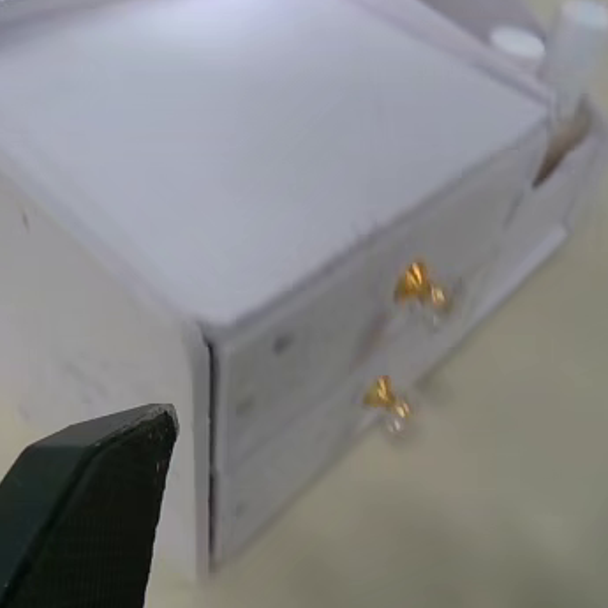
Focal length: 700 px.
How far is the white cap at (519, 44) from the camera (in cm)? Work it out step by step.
Actual size: about 2.4 cm
Opposite edges: (495, 26), (542, 61)
Size in the image = sqrt((542 - 495)^2 + (61 - 26)^2) = 59 px
Distance from the camera = focal length * actual size / size in the image = 700 * 2.4 / 59 = 28.5 cm
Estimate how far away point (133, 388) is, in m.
0.171
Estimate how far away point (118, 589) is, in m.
0.077
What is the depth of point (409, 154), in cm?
20.1
